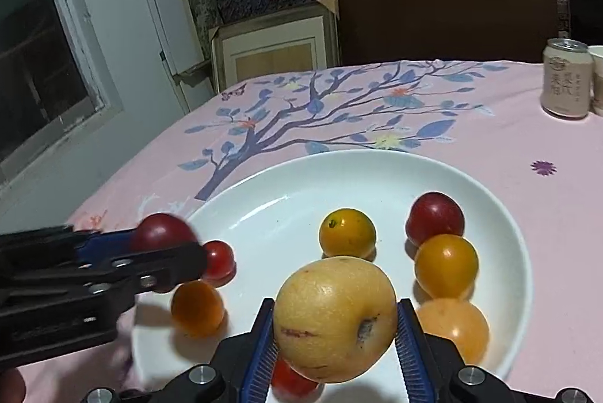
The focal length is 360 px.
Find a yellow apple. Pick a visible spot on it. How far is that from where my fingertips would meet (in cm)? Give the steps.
Where the fingertips would meet: pixel (341, 317), depth ≈ 12.9 cm
Yellow apple: pixel (336, 322), depth ≈ 9.4 cm
Forward = object depth - fingertip depth = 9.4 - 12.9 = -3.5 cm
Right of the fingertips ≈ -0.2 cm
Down from the fingertips ≈ -0.8 cm
Straight-line distance = sqrt(forward^2 + right^2 + down^2) = sqrt((-3.5)^2 + (-0.2)^2 + (-0.8)^2) = 3.6 cm
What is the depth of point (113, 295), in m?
0.107
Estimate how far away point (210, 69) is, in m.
1.578
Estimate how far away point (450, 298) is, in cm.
17.3
